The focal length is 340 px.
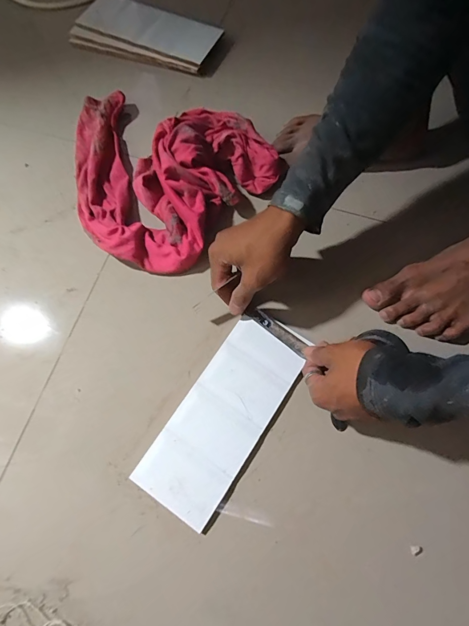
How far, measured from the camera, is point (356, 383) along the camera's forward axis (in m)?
0.316

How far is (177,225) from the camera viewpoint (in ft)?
1.492

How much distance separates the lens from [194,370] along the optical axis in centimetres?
42.2

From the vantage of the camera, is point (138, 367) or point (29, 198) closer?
point (138, 367)

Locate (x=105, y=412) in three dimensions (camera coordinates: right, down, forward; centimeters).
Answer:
(-15.5, 11.9, 40.5)

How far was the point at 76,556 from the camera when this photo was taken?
13.93 inches

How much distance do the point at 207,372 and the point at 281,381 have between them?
0.092 m

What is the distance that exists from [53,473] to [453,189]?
0.664 metres

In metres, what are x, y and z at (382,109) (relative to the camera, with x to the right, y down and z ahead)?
(0.142, -0.195, 0.324)

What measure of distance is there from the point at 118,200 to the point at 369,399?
0.412 meters

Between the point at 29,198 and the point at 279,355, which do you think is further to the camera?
the point at 29,198

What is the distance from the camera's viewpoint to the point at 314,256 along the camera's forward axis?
1.564 ft

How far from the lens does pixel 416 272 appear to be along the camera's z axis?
1.423ft

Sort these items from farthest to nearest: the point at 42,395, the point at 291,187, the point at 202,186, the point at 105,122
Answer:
the point at 105,122, the point at 202,186, the point at 42,395, the point at 291,187

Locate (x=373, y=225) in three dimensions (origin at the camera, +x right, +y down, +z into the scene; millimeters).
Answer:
(206, -130, 499)

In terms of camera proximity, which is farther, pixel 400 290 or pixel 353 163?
pixel 400 290

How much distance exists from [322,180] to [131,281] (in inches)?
10.99

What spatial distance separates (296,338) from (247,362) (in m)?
0.070

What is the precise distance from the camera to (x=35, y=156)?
1.735 feet

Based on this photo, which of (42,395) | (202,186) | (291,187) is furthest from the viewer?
(202,186)

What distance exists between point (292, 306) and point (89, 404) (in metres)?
0.283

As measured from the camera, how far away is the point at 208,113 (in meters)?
0.487

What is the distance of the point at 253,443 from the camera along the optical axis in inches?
15.30
